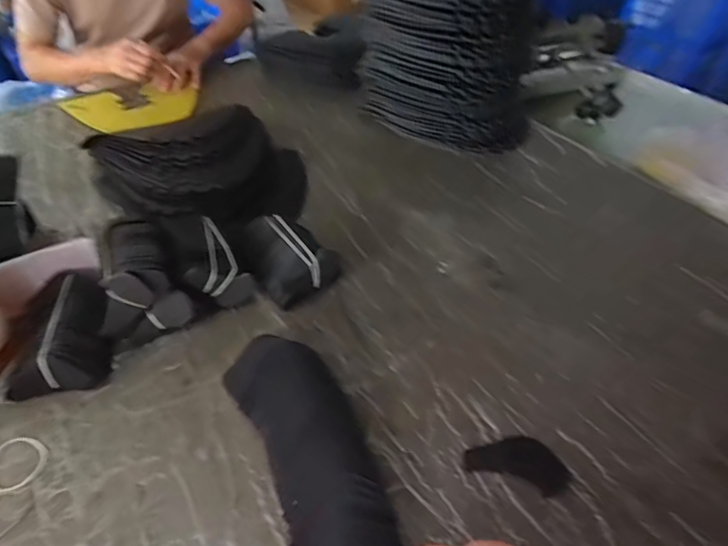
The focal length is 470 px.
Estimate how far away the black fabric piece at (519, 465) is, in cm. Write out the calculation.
Edges: (466, 450), (569, 484)
Physical size: about 10.0 cm
Apparent size = sqrt((569 - 466)^2 + (484 - 450)^2) = 108 px
Depth = focal length * physical size / apparent size = 470 * 10.0 / 108 = 43.5 cm
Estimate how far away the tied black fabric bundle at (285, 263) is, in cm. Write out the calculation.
Edges: (262, 216), (313, 297)
Physical size: about 12.4 cm
Apparent size = sqrt((313 - 262)^2 + (297 - 216)^2) = 96 px
Depth = focal length * physical size / apparent size = 470 * 12.4 / 96 = 60.7 cm
